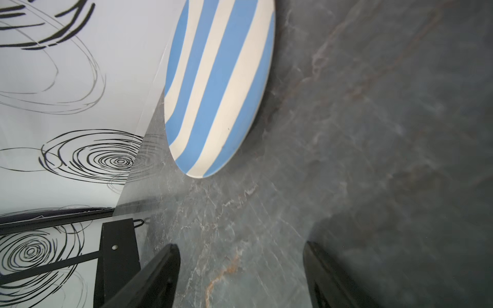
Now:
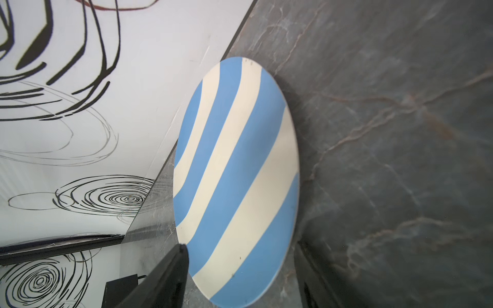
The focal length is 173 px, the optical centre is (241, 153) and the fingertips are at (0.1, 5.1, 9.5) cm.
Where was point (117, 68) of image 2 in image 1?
out of view
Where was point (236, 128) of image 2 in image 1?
[222, 23]
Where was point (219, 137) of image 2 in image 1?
[207, 42]
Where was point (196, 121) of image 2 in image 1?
[184, 42]
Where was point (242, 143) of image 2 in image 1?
[227, 31]
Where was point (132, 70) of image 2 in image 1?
out of view
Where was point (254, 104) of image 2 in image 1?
out of view
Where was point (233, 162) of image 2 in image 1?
[220, 53]
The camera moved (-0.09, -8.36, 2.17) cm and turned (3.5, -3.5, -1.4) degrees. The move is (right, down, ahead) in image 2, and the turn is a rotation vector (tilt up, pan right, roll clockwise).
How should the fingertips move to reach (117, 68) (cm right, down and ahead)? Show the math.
Match in image 1: out of view, so can't triangulate
Depth: about 21.1 cm
Right of the camera: about -15.2 cm
Down from the camera: about -9.8 cm
Offset = (right, down, depth) - fingertips = (-15.2, -9.8, 21.1) - (0.1, 5.1, 9.5) = (-15.3, -14.9, 11.6) cm
Between the fingers? no
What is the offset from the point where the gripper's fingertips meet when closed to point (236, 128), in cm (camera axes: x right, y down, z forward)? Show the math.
Match in image 1: (222, 23)
Lens distortion: small
Corrected for the turn = (222, 23) rotated by (-3.5, 3.5, 1.4) degrees = (236, 39)
Parallax in y = 39 - 128 = -89 px
Pixels from centre = 39 - 153 = -114 px
Depth = (focal length * move down - pixels from centre * move ahead) / parallax = (173 * (-8.36) - (-114) * 2.17) / (-89) = (-1446.28 - (-247.38)) / (-89) = -1198.9 / (-89) = 13.5 cm
Right of the camera: about -0.4 cm
Down from the camera: about -1.8 cm
Offset = (right, down, depth) - fingertips = (-0.4, -1.8, 13.5) - (0.1, 5.1, 9.5) = (-0.5, -6.9, 4.0) cm
Between the fingers? no
